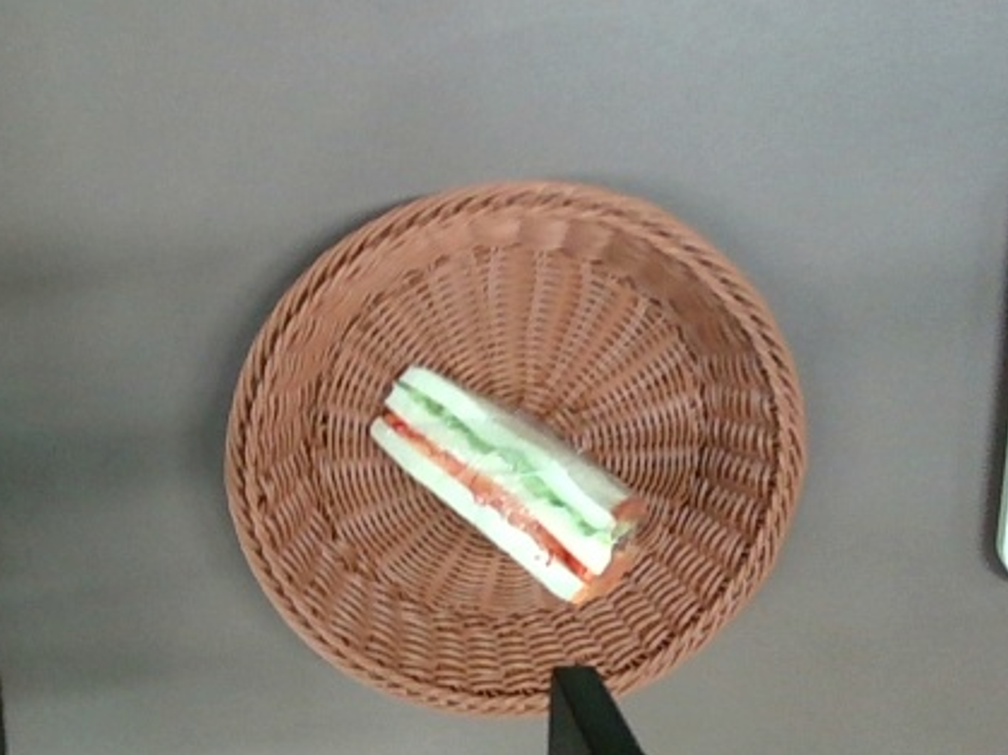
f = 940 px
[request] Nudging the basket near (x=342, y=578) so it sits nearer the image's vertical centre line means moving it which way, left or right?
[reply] Right.
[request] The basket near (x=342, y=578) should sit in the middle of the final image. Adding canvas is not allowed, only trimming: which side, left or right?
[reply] Right.
